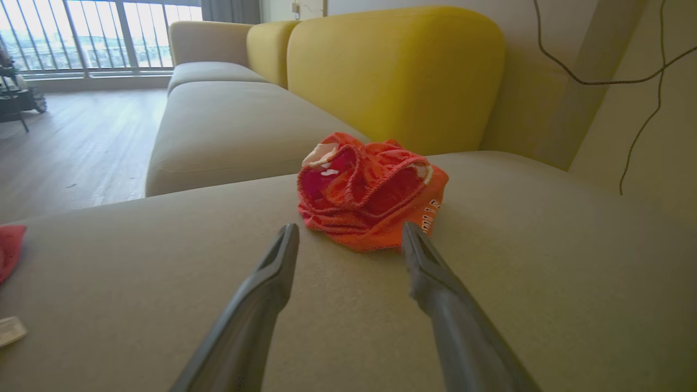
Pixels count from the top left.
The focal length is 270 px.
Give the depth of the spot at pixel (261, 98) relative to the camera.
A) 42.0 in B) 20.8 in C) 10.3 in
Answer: A) 42.0 in
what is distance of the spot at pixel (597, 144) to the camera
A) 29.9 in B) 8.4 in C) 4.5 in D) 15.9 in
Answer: A) 29.9 in
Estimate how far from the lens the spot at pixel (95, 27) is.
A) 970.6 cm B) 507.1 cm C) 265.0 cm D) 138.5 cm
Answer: C) 265.0 cm
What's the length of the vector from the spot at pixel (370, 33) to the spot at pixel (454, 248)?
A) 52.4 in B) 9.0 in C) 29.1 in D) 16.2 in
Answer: C) 29.1 in
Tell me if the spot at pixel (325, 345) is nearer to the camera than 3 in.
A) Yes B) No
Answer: B) No
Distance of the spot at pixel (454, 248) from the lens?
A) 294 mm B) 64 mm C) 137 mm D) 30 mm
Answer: A) 294 mm
